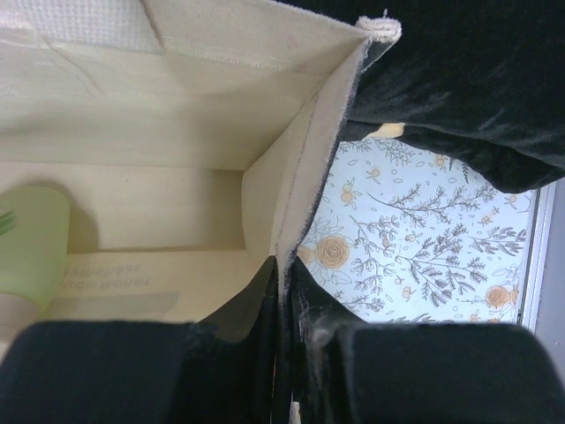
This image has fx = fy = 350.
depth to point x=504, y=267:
42.7 cm
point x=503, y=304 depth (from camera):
43.4 cm
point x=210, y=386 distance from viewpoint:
3.7 cm
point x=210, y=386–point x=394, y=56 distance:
21.4 cm
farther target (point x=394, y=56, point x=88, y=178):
Point x=88, y=178
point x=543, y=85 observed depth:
22.2 cm
